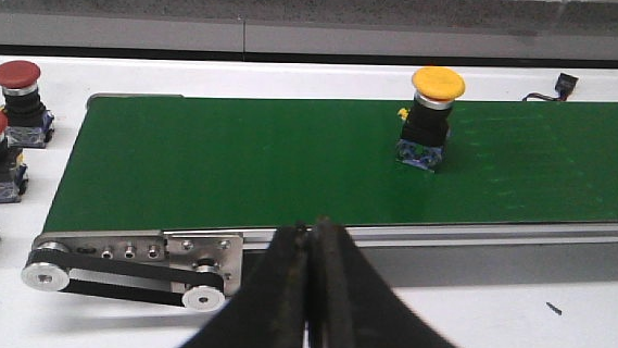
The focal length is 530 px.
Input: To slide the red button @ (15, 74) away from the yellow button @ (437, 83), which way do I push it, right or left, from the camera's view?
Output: left
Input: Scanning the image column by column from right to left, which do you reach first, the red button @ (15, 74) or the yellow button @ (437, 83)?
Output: the yellow button
